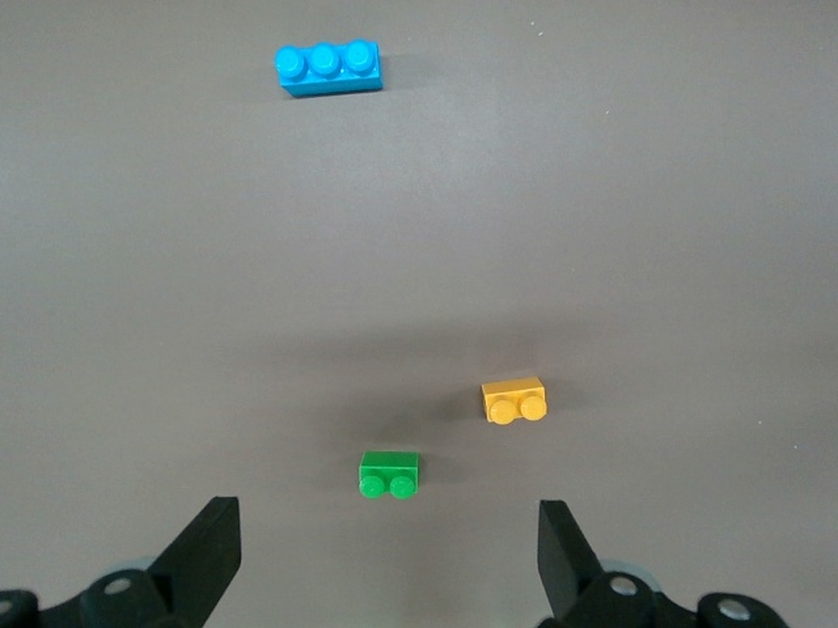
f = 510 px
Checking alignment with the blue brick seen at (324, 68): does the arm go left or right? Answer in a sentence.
Relative to my fingers, the blue brick seen at (324, 68) is on my left.
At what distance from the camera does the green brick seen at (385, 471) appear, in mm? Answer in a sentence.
The estimated depth of the green brick seen at (385, 471) from the camera is 546 millimetres.
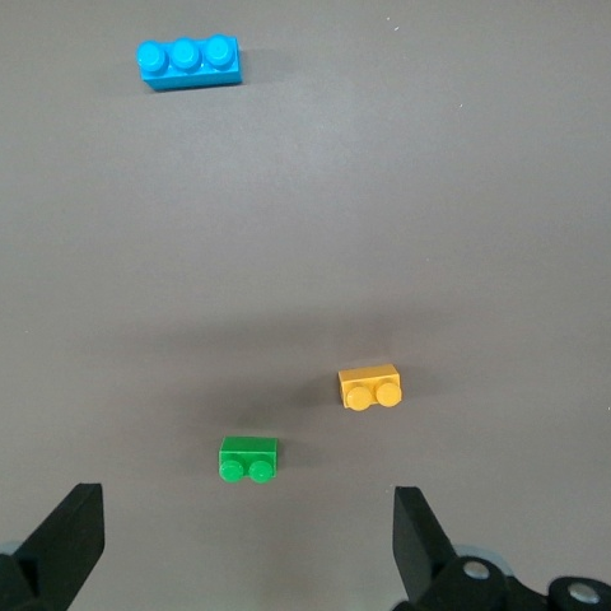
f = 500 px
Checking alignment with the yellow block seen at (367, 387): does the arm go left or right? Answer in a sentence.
Relative to my fingers, the yellow block seen at (367, 387) is on my right.
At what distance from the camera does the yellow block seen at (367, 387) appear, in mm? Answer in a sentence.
The estimated depth of the yellow block seen at (367, 387) from the camera is 524 millimetres.
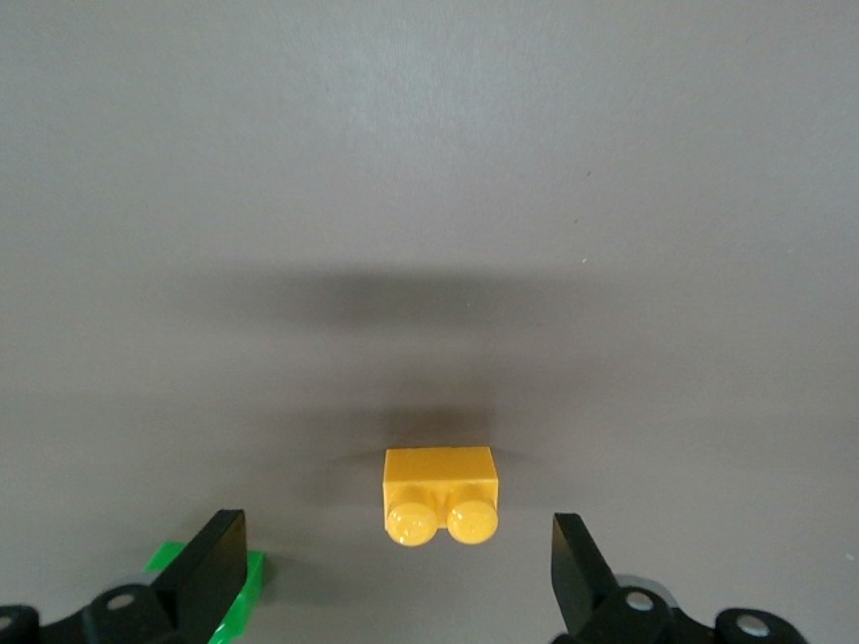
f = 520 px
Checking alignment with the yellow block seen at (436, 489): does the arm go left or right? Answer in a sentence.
Relative to my fingers, the yellow block seen at (436, 489) is on my right.
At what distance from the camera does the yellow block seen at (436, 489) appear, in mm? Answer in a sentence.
The estimated depth of the yellow block seen at (436, 489) from the camera is 278 millimetres.
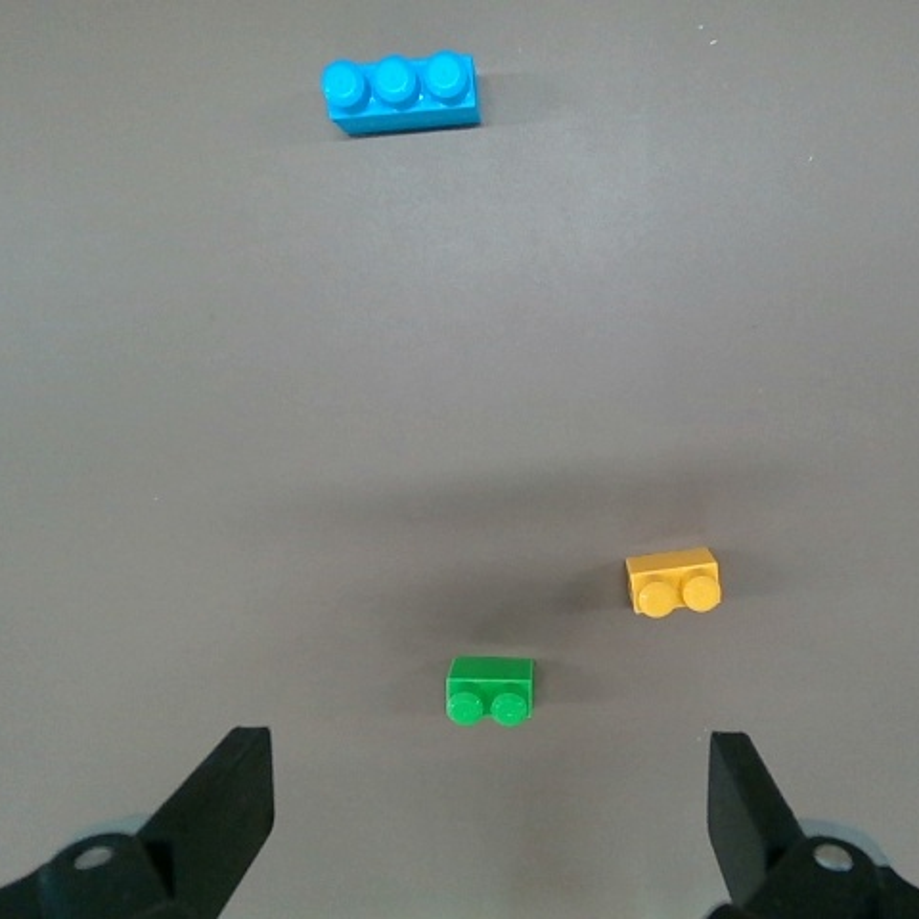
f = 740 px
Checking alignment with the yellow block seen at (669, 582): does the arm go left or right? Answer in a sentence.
Relative to my fingers, the yellow block seen at (669, 582) is on my right.
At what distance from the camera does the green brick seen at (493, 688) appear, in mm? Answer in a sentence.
The estimated depth of the green brick seen at (493, 688) from the camera is 545 millimetres.
